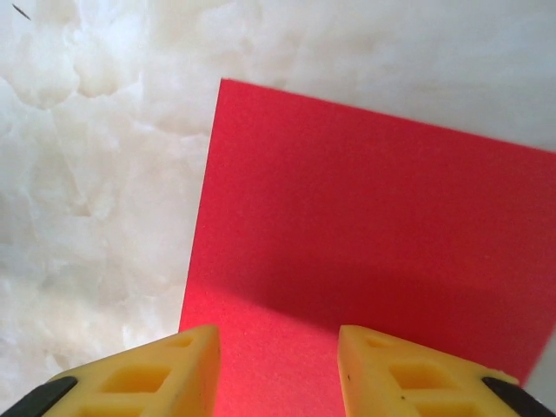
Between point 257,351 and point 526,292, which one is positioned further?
point 257,351

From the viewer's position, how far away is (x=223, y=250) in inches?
4.14

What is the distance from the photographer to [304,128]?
0.288ft

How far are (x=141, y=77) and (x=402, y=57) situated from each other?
0.077m

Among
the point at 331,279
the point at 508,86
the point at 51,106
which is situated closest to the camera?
the point at 508,86

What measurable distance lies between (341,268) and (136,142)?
0.076 m

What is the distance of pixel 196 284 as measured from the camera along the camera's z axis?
0.112m

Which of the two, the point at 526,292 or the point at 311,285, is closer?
the point at 526,292

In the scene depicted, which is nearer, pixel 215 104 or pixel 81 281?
pixel 215 104

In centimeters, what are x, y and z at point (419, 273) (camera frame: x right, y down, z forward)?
(3.4, 1.5, 8.3)

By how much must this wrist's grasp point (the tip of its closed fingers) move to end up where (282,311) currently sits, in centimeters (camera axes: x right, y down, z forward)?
(0.1, -0.6, 0.7)

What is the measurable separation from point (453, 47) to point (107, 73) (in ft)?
0.332

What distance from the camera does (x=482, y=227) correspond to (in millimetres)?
76

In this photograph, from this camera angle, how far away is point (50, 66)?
0.120 m

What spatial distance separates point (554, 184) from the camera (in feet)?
0.227

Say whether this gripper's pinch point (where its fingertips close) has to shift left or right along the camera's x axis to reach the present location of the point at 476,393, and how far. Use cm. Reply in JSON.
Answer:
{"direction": "right", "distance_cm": 3.3}

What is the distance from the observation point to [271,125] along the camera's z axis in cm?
9.1

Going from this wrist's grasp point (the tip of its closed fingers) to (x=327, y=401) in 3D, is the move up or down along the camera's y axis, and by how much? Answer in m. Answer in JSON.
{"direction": "down", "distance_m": 0.021}

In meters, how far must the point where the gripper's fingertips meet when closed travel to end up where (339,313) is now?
0.018

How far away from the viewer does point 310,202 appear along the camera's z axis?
3.58 inches

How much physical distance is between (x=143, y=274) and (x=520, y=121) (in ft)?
0.387

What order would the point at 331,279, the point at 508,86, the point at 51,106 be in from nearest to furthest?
1. the point at 508,86
2. the point at 331,279
3. the point at 51,106

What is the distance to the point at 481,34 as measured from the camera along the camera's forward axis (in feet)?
0.227

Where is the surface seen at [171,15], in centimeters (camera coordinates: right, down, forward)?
(-3.1, -5.6, 9.7)

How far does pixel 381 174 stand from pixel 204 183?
5.2 cm

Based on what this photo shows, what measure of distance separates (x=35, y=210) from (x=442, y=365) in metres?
0.154

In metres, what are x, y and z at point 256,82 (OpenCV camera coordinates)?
(-0.006, -0.034, 0.091)
